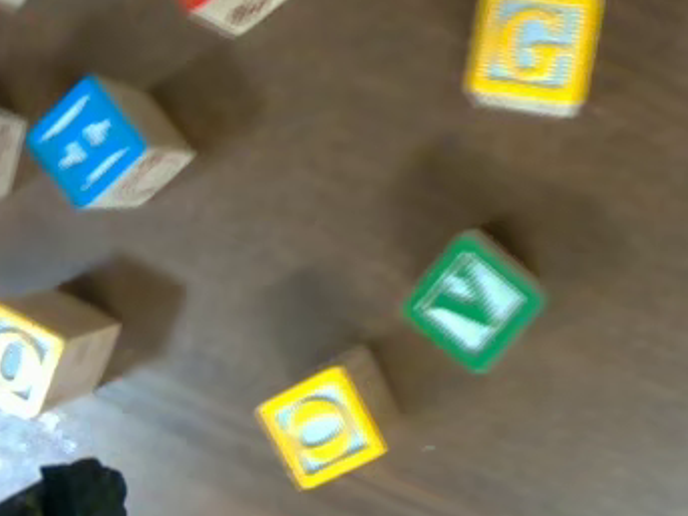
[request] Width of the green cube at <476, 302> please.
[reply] It's about 32 mm across.
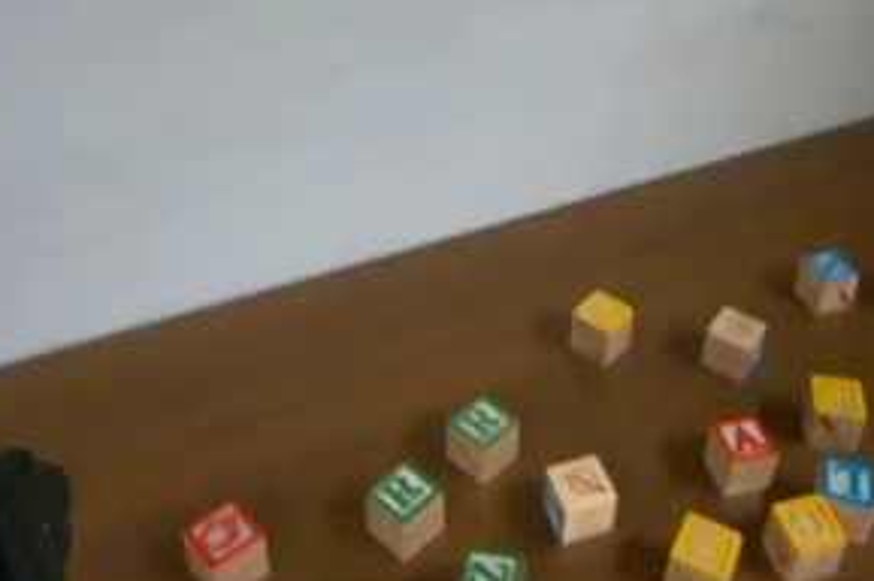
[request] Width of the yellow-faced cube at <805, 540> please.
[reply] It's about 42 mm across.
